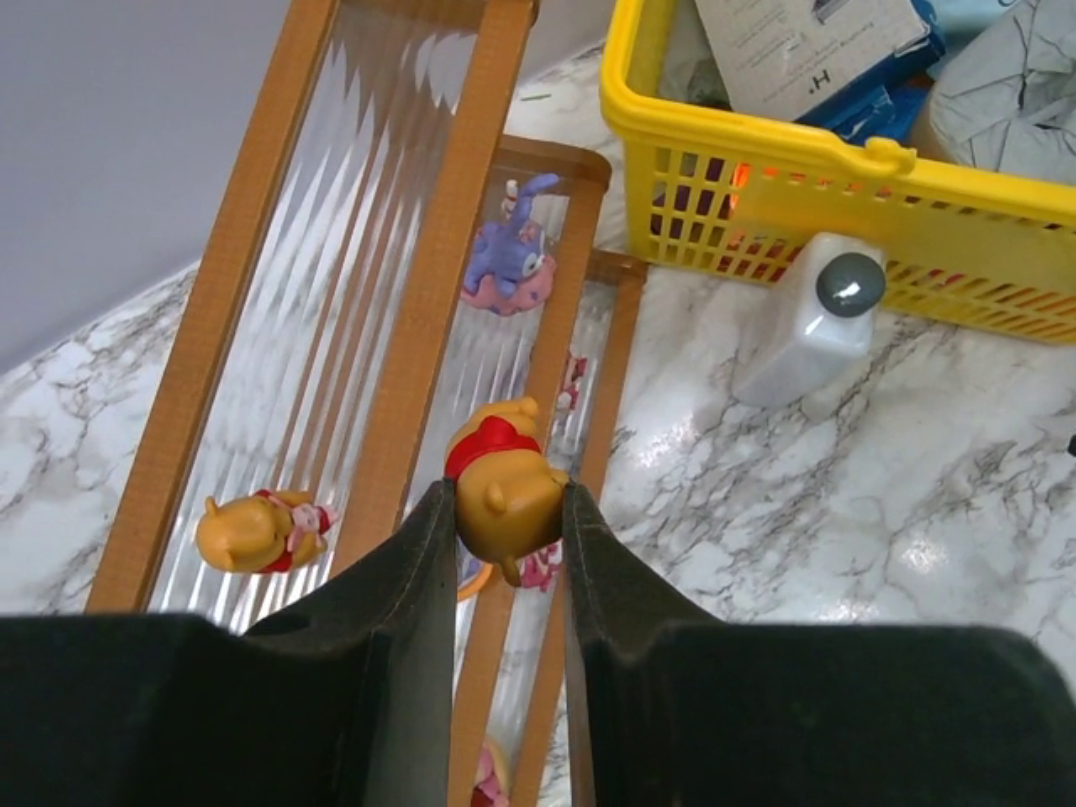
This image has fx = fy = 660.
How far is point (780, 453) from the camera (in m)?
0.53
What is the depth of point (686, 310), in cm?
55.8
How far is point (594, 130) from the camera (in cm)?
59.1
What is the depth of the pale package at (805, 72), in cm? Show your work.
True size ≈ 12.4 cm
Opposite edges: (720, 72), (920, 72)
Size in the image = 920 - 720 = 200 px
Distance from the camera = focal length · true size / size in the image = 660 · 12.4 / 200 = 40.9 cm
